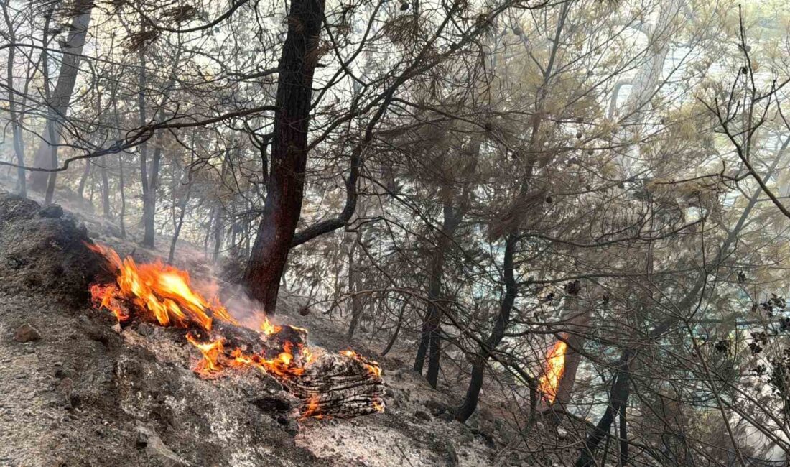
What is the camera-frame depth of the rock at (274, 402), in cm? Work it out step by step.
Edge pixels: (249, 402), (293, 402)
Physical size across the view ≈ 36.4 cm
Size in pixels = 293 - 249 = 44 px
Focal length ≈ 490 px
Depth = focal length × physical size / size in pixels = 490 × 36.4 / 44 = 405.4 cm
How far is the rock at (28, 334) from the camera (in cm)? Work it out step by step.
Edge pixels: (13, 334), (40, 334)
Physical size across the view ≈ 18.0 cm
Size in pixels = 40 - 13 = 27 px
Depth = focal length × physical size / size in pixels = 490 × 18.0 / 27 = 326.7 cm
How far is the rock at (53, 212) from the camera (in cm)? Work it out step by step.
Edge pixels: (39, 212), (63, 213)
Physical size across the view ≈ 27.6 cm
Size in pixels = √((63 - 39)² + (213 - 212)²) = 24 px
Depth = focal length × physical size / size in pixels = 490 × 27.6 / 24 = 563.5 cm
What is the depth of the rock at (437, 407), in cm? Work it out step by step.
Edge pixels: (423, 404), (451, 413)
Physical size across the view ≈ 39.8 cm
Size in pixels = √((451 - 423)² + (413 - 404)²) = 29 px
Depth = focal length × physical size / size in pixels = 490 × 39.8 / 29 = 672.5 cm
